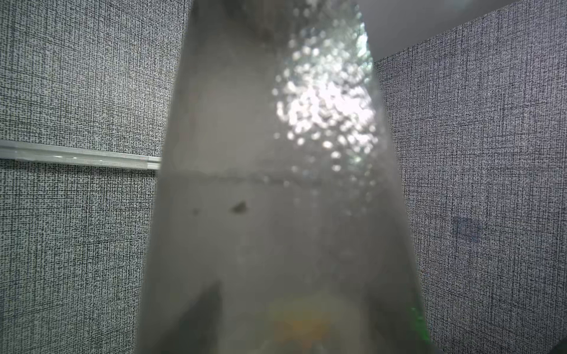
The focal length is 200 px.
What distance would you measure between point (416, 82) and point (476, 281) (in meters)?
0.61

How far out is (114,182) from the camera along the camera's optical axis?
1.451 ft

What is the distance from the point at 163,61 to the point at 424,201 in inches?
33.45

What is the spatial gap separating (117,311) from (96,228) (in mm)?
189

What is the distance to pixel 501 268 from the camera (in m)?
0.52

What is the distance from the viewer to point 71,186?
0.40m

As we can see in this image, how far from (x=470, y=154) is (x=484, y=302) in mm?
386

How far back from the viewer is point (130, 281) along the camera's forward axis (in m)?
0.47

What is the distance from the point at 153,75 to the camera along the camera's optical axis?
47.7cm

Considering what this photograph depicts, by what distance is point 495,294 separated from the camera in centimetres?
52.5

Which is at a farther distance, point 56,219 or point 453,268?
point 453,268

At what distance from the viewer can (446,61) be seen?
0.63 meters

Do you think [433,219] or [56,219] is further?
[433,219]

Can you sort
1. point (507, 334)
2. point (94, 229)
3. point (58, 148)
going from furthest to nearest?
point (507, 334) → point (94, 229) → point (58, 148)

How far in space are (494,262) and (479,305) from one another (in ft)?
0.40

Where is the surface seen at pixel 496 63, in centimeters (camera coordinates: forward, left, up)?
(55.1, -57.6, 30.9)

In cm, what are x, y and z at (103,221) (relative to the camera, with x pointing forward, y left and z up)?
(43.4, 41.0, -8.5)

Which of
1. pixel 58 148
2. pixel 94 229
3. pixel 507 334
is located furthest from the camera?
pixel 507 334

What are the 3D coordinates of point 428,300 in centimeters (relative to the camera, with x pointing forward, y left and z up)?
(63.0, -44.2, -35.8)

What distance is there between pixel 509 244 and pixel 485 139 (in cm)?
26.8

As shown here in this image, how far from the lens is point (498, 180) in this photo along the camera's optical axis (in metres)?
0.53

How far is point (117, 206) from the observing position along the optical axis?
17.68 inches

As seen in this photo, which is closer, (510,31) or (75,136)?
(75,136)
